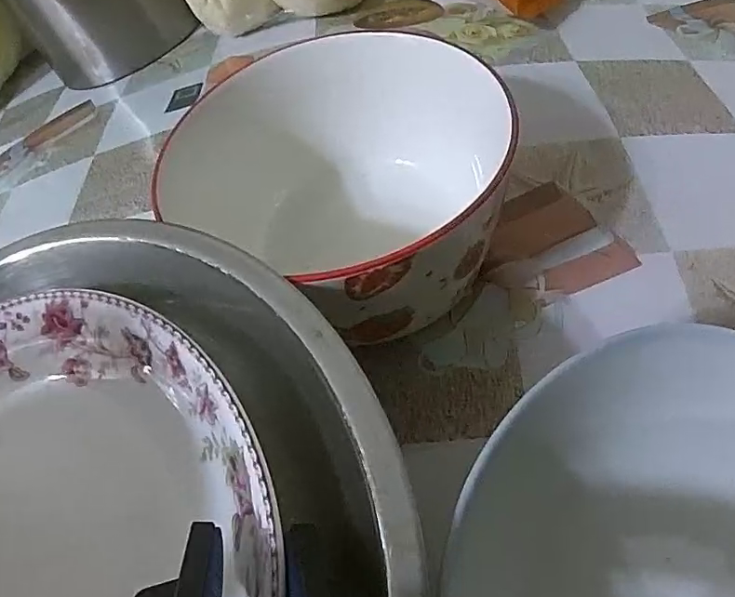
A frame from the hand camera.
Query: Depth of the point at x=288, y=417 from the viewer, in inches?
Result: Roughly 4.8 inches
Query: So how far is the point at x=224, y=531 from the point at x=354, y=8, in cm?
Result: Roughly 31.2 centimetres
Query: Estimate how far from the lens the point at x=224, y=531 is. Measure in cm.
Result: Roughly 12.7 centimetres
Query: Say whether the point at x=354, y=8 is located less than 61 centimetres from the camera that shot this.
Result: Yes
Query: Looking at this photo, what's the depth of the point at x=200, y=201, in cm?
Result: Roughly 18.4 centimetres
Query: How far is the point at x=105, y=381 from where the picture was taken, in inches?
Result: Roughly 6.2 inches
